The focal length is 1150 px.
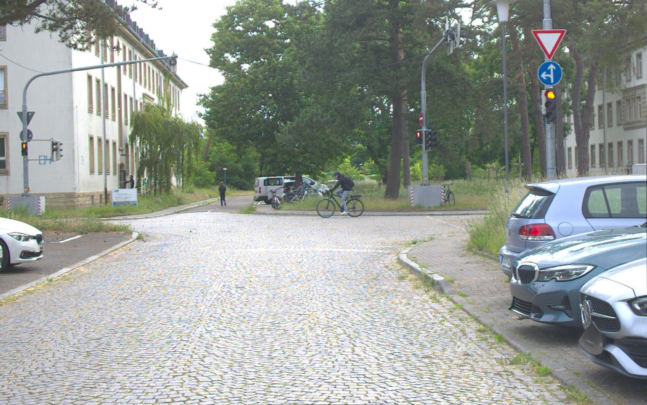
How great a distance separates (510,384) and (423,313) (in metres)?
4.50

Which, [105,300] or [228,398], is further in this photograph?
[105,300]

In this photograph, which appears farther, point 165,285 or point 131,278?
point 131,278

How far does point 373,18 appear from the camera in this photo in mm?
54581

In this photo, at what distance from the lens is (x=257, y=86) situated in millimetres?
67456

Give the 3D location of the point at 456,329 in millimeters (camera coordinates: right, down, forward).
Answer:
(1417, 1357, 12085)

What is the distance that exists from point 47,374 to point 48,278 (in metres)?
10.6

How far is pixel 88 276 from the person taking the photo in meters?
20.3

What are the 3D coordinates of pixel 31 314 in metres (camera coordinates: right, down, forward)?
(-3.49, 1.38, 13.90)

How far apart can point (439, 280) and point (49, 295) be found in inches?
223

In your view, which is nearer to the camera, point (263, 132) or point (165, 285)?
point (165, 285)

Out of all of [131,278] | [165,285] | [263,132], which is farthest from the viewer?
[263,132]

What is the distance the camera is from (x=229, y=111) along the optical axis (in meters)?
69.2

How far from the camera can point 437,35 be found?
55522 millimetres

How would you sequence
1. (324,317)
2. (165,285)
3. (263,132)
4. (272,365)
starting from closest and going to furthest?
1. (272,365)
2. (324,317)
3. (165,285)
4. (263,132)

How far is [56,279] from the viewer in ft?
63.2

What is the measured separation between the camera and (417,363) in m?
9.69

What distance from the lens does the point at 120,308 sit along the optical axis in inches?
555

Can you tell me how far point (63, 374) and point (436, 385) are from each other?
9.81ft

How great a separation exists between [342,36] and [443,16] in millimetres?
8508

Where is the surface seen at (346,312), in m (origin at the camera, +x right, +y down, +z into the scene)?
(0.28, 1.29, 13.17)

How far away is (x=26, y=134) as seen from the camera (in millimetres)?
60735

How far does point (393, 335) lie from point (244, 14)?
6059 centimetres
